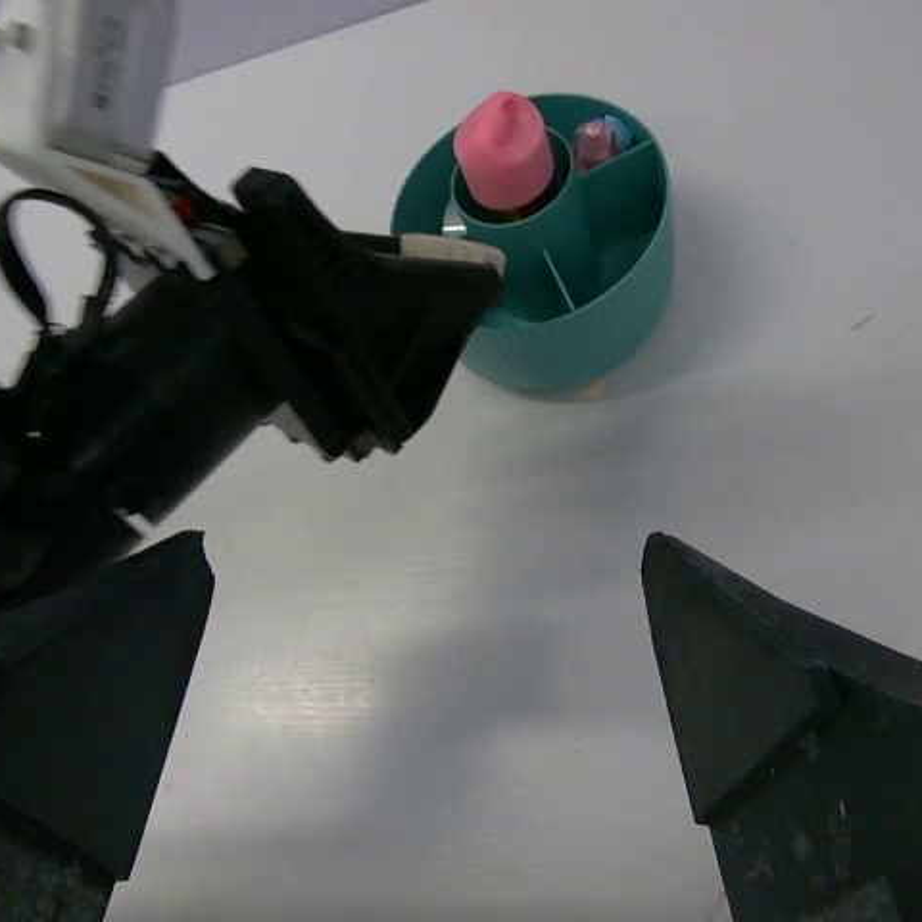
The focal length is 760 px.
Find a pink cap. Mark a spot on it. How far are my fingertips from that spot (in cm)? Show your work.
Where the fingertips would meet: at (423, 552), depth ~ 14.9 cm
Pink cap: at (502, 148), depth ~ 32.8 cm
Forward = object depth - fingertip depth = 32.8 - 14.9 = 17.9 cm
Right of the fingertips ~ 2.7 cm
Down from the fingertips ~ -15.3 cm
Straight-line distance = sqrt(forward**2 + right**2 + down**2) = sqrt(17.9**2 + 2.7**2 + (-15.3)**2) = 23.7 cm
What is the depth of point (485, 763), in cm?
38.8
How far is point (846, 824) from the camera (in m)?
0.072
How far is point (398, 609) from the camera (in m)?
0.432
